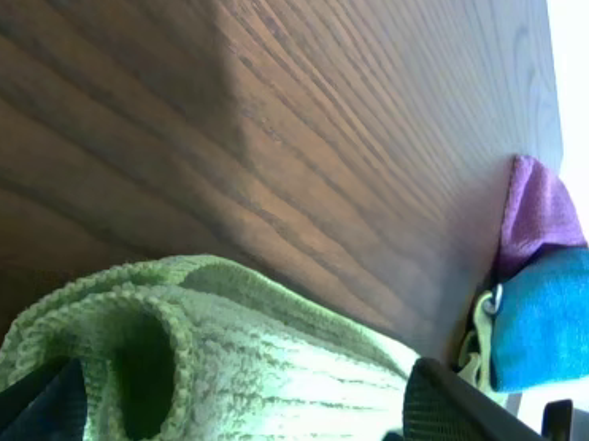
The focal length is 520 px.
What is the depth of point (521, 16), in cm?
42.6
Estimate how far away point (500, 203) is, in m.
0.49
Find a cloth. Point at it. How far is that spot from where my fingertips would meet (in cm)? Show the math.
Where the fingertips would meet: pixel (235, 382), depth ≈ 9.5 cm
Cloth: pixel (573, 319), depth ≈ 45.4 cm
Ahead = object depth − fingertip depth = 45.4 − 9.5 = 35.9 cm
Right of the fingertips ≈ 29.6 cm
Down from the fingertips ≈ 7.2 cm
Straight-line distance = √(ahead² + right² + down²) = √(35.9² + 29.6² + 7.2²) = 47.1 cm
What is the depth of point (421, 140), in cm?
27.9
